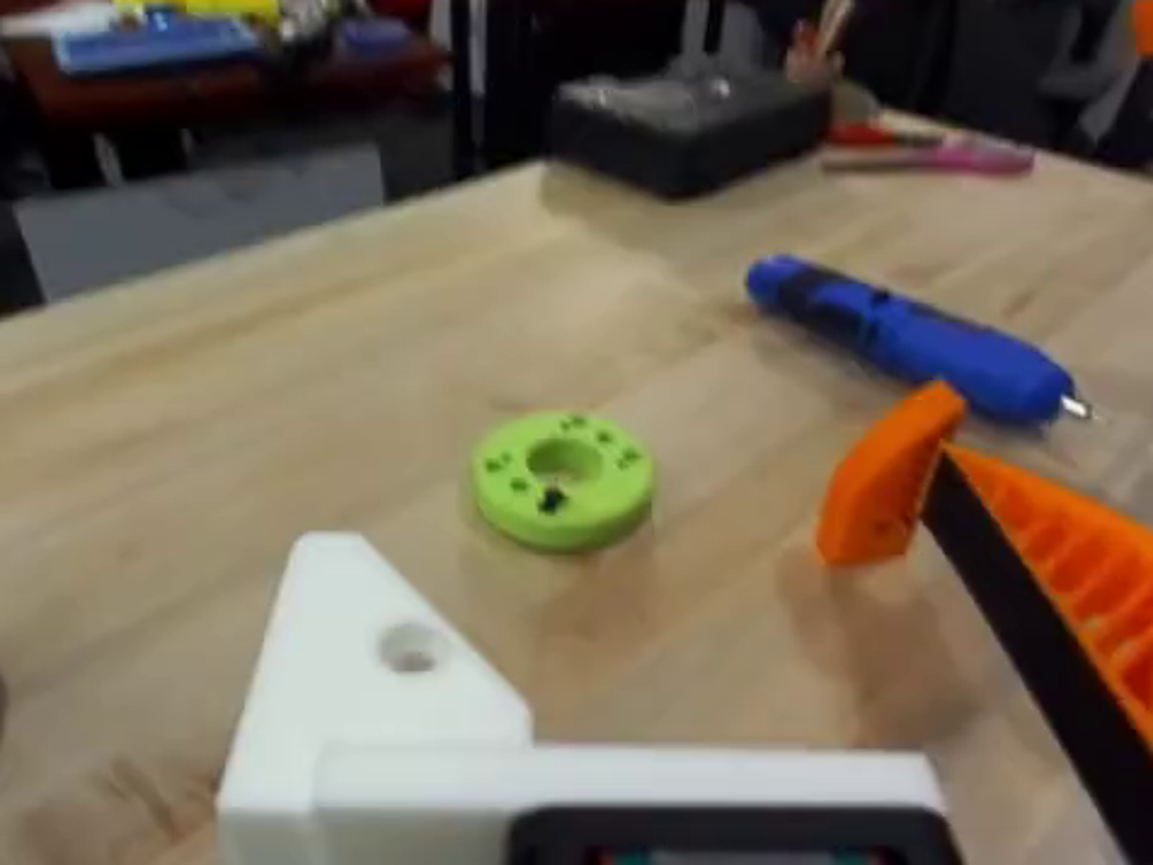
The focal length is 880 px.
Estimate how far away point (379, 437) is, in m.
0.477
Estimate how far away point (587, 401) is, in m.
0.509
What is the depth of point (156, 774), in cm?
31.4
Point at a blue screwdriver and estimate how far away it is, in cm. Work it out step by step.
Location: (926, 345)
Edge pixels: (749, 269), (1090, 415)
Apparent size = sqrt((1090 - 749)^2 + (415 - 269)^2) = 371 px
True size: about 21.6 cm
Depth = focal length * true size / apparent size = 880 * 21.6 / 371 = 51.2 cm
